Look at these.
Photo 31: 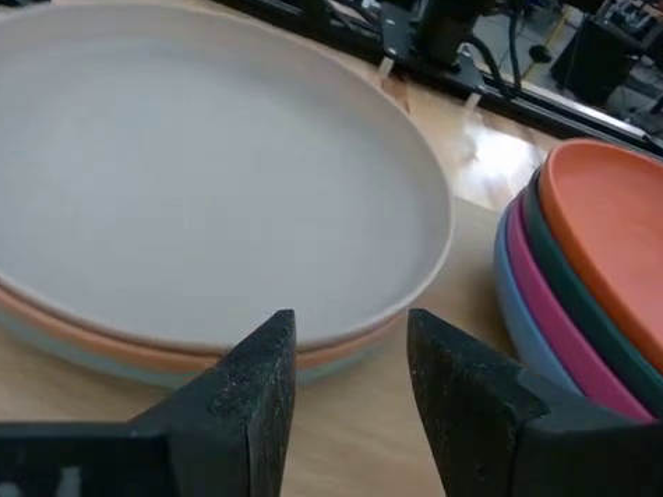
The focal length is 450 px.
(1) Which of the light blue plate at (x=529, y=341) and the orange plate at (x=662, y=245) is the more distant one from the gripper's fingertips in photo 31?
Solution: The orange plate
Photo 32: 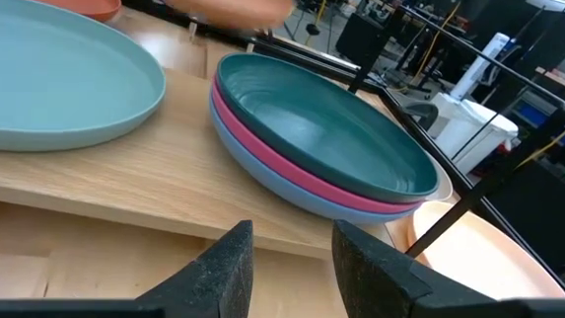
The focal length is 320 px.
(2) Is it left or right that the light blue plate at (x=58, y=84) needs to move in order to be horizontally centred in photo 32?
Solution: Right
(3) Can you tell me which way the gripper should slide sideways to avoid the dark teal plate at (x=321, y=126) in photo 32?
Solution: Left
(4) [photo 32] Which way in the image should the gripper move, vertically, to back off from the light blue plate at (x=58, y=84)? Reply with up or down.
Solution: Down
